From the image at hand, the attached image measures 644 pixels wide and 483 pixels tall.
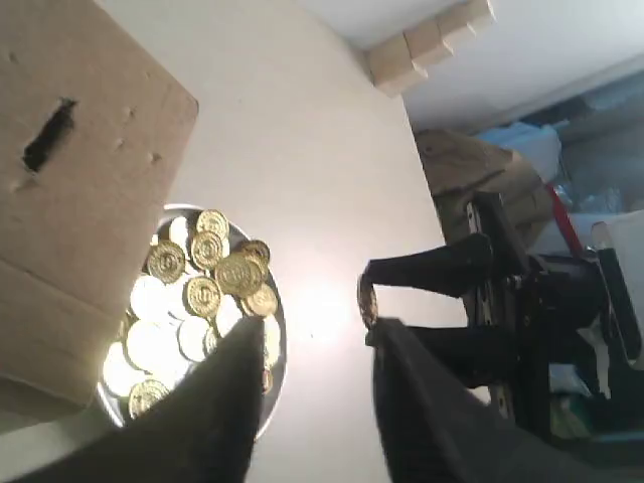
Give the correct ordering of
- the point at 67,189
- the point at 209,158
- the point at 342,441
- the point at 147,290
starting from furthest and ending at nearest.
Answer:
the point at 342,441 > the point at 209,158 > the point at 147,290 > the point at 67,189

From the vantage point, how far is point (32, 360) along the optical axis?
0.609 feet

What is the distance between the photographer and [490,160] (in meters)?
1.356

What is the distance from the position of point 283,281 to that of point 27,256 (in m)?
0.323

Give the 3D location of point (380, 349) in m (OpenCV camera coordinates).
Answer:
(0.012, 0.027, 0.101)

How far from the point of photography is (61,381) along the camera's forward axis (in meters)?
0.191

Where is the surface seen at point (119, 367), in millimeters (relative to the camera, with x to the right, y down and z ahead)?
(-129, 96, 321)

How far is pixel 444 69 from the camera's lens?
3.571 ft

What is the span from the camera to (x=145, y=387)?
0.334m

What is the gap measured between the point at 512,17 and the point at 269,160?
65.3 cm

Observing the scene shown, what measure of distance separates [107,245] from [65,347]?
49mm

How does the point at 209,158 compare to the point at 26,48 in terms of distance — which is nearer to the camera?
the point at 26,48

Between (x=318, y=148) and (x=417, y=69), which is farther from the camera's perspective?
(x=417, y=69)

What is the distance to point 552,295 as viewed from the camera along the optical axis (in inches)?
11.18

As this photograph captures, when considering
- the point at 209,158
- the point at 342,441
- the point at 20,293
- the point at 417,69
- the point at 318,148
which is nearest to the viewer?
the point at 20,293

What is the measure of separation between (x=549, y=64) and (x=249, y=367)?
1261 millimetres

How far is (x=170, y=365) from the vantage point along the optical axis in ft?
1.182

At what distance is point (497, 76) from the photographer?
116.8cm

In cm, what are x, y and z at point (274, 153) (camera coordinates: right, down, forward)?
(-5.3, -7.5, 56.9)

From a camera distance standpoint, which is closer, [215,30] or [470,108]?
[215,30]

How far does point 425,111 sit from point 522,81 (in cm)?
23.9

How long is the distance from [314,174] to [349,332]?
20.1cm

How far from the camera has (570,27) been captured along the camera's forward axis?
101.9 centimetres
